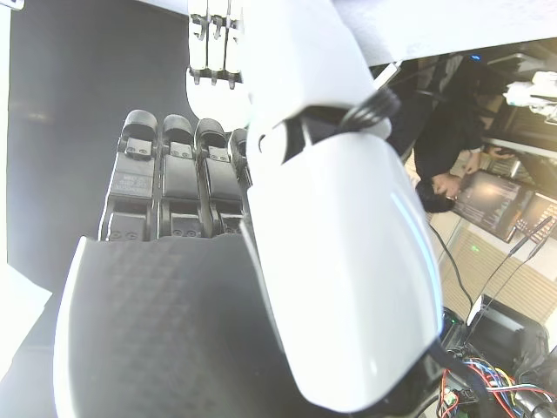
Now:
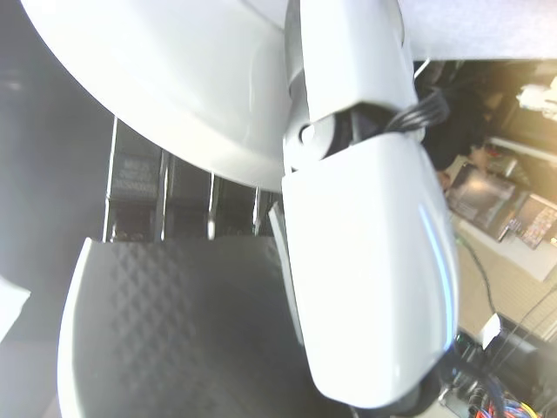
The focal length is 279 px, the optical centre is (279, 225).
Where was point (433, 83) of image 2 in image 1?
[425, 87]
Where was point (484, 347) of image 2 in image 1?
[468, 324]
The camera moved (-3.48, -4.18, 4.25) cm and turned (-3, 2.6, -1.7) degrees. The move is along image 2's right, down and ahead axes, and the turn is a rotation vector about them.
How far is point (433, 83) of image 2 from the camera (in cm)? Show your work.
Match in image 1: (425, 87)
Lens distortion: too large to triangulate
Depth ≈ 89.4 cm
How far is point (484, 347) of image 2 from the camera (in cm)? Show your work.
Match in image 1: (468, 324)
Lens distortion: too large to triangulate
Depth ≈ 39.7 cm
